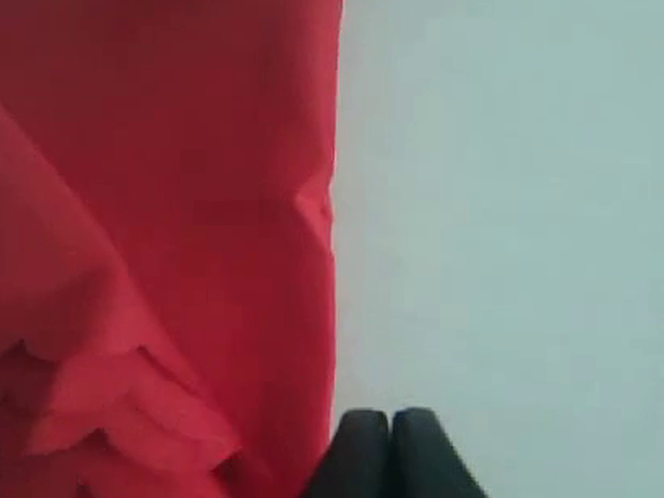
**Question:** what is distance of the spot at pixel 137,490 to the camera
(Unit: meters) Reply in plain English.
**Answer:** From where the picture was taken, the spot at pixel 137,490 is about 0.236 meters away.

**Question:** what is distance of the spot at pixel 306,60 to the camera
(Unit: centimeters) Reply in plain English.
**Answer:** The camera sees the spot at pixel 306,60 at a depth of 25.1 centimeters.

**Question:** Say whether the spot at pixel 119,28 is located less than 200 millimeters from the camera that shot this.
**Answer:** no

